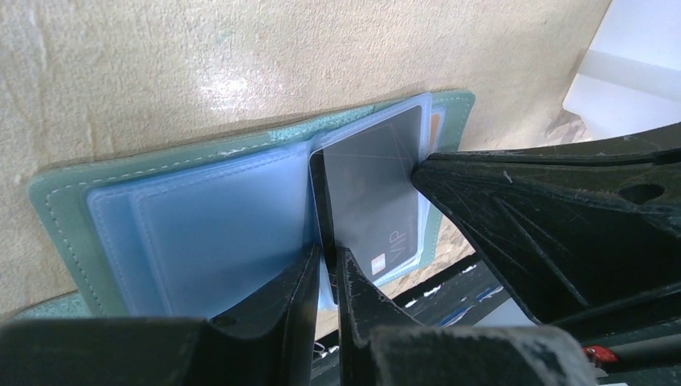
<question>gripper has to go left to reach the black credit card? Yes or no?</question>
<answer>no</answer>
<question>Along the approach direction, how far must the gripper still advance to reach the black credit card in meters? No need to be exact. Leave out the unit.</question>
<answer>0.02</answer>
